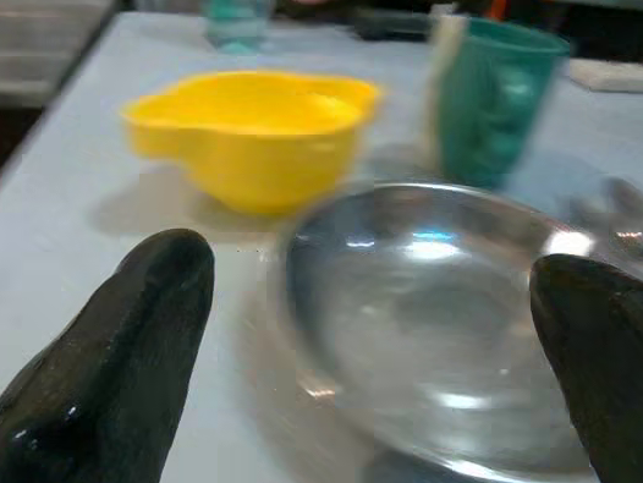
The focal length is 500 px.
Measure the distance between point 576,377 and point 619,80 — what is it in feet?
2.076

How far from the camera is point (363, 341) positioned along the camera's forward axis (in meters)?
0.206

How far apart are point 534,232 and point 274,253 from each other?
132 mm

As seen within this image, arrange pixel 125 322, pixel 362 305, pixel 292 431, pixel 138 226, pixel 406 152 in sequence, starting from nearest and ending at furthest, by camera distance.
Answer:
1. pixel 125 322
2. pixel 292 431
3. pixel 362 305
4. pixel 138 226
5. pixel 406 152

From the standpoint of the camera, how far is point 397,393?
0.616 ft

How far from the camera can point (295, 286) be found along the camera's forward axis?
199 mm

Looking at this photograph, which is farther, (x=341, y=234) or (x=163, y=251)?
(x=341, y=234)

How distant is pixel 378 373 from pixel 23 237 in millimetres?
183

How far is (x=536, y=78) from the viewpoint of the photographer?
266 millimetres

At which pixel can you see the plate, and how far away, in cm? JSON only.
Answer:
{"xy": [434, 318], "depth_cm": 22.3}

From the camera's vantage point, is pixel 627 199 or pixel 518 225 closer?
pixel 518 225

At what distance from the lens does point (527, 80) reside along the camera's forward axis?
10.42 inches

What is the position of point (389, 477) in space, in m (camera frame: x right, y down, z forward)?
(0.022, 0.076, 0.162)

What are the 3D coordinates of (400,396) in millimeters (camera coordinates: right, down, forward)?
(30, 58, 186)

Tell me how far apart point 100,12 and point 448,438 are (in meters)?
0.653

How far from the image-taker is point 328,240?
0.750ft

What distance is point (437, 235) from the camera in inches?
10.06

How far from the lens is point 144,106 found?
25.0 cm
